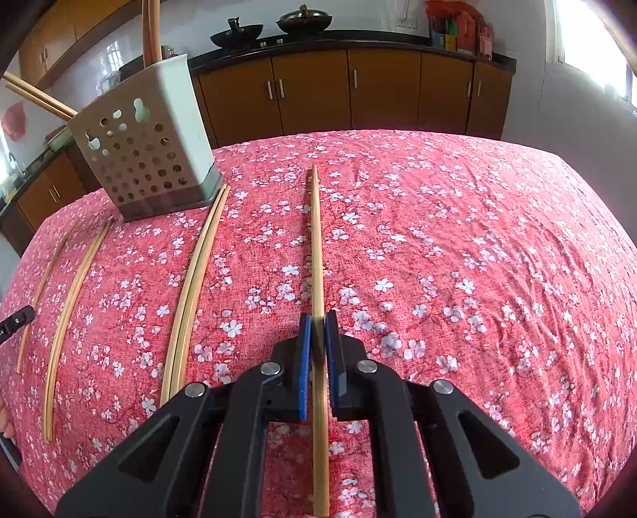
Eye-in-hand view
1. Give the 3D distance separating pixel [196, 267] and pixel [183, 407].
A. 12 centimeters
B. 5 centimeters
A. 12 centimeters
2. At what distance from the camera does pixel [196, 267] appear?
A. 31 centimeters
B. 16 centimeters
B. 16 centimeters
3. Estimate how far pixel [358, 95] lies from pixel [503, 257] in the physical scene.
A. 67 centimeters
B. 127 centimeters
B. 127 centimeters
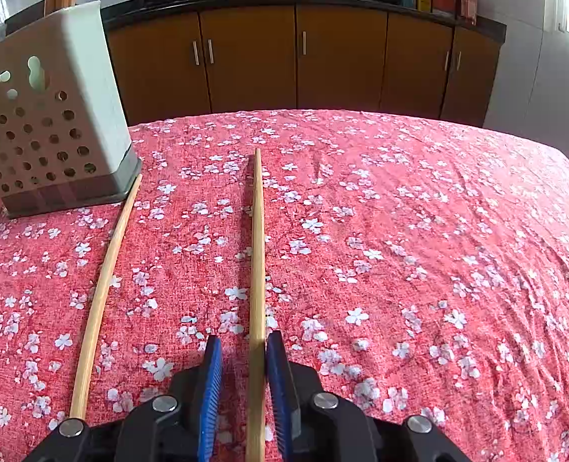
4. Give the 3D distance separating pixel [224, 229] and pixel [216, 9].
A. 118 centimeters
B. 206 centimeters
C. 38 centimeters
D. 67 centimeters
A. 118 centimeters
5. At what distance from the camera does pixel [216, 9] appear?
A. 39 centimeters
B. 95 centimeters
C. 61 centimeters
B. 95 centimeters
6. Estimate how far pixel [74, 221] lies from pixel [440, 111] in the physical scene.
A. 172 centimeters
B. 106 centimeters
A. 172 centimeters
